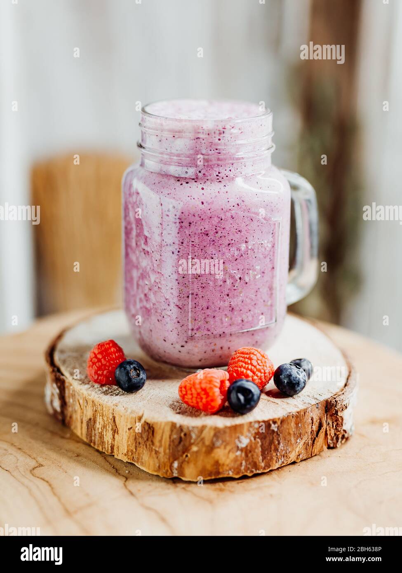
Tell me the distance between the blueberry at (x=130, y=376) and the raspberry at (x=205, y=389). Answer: 4.1 cm
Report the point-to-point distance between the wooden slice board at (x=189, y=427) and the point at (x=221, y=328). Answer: approx 5.6 cm
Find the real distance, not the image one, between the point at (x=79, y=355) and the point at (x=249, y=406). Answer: Around 10.8 cm, point to point.
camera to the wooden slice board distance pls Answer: Its depth is about 41.9 cm.
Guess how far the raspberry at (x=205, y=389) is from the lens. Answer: Roughly 42.4 cm from the viewpoint.
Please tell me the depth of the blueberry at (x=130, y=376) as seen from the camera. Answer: Roughly 44.4 cm from the viewpoint.
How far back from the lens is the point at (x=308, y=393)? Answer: Approximately 44.8 cm.
